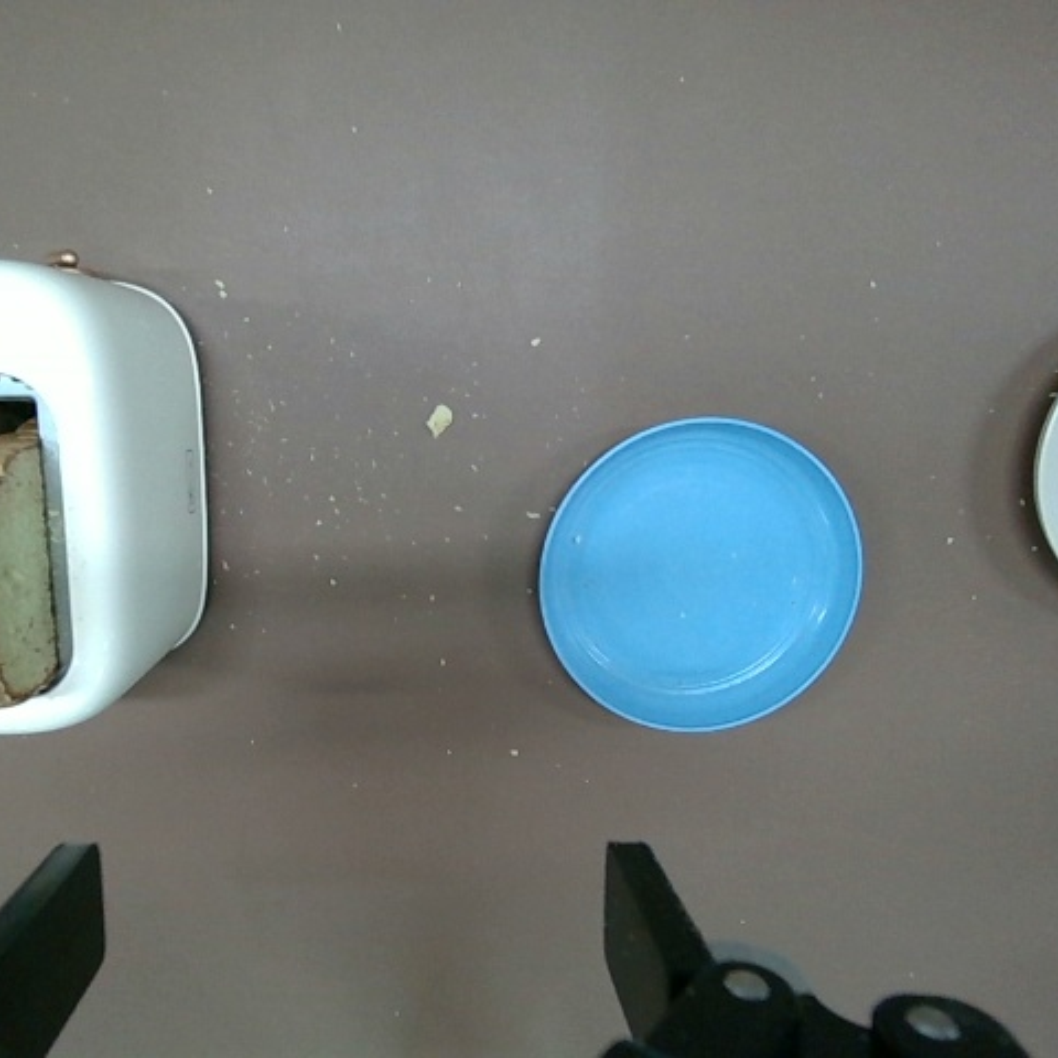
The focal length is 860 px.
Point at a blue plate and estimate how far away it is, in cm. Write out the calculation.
Location: (704, 556)
Edges: (541, 575), (860, 575)
Apparent size = 860 - 541 = 319 px
Real size ≈ 19.6 cm
Distance = focal length * real size / apparent size = 860 * 19.6 / 319 = 52.8 cm
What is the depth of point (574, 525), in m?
0.532
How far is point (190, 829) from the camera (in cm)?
58.8
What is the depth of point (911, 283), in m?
0.510
